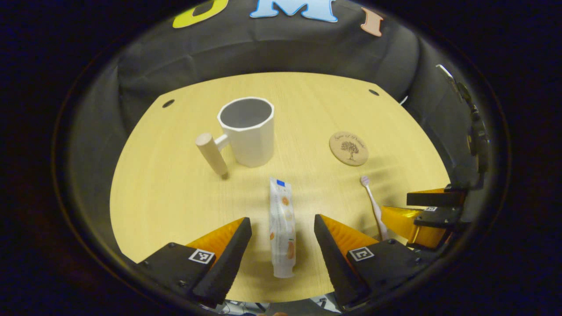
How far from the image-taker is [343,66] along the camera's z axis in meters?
0.481

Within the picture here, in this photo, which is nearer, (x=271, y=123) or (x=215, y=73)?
(x=271, y=123)

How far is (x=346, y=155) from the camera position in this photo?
0.871 feet

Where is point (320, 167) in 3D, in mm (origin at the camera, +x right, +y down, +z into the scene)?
(72, 13, 250)

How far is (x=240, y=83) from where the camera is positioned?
0.438 metres

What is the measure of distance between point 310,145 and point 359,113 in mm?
231

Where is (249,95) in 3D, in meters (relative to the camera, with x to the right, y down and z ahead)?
(-0.097, -0.229, 0.381)

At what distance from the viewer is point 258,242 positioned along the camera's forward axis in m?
0.173

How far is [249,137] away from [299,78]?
46.5 centimetres

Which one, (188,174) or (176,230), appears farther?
(188,174)

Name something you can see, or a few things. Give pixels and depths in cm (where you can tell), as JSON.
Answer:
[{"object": "round cork coaster", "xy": [348, 148], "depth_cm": 27.6}, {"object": "white cup", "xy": [247, 131], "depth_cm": 16.0}, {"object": "white toothpaste tube", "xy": [282, 226]}, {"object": "dark stand", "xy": [474, 131]}]

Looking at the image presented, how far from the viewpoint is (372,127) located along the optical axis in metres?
0.324

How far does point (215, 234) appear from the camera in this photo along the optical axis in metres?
0.099

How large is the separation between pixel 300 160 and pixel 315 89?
0.335 m

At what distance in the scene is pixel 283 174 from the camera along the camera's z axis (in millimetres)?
238

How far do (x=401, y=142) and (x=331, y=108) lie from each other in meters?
0.248

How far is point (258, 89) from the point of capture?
1.323 feet

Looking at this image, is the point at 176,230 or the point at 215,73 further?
the point at 215,73
